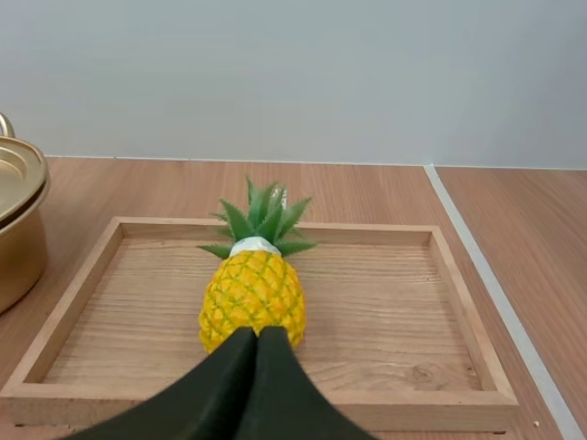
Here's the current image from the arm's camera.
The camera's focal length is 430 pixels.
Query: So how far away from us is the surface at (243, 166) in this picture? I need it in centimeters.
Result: 47.4 centimeters
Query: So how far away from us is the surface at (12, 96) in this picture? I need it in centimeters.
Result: 44.4 centimeters
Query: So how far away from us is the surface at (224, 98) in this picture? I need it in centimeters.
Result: 44.2 centimeters
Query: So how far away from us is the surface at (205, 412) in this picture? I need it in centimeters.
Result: 6.6 centimeters
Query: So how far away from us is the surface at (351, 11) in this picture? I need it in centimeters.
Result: 38.8 centimeters
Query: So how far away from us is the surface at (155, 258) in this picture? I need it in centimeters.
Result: 32.9 centimeters
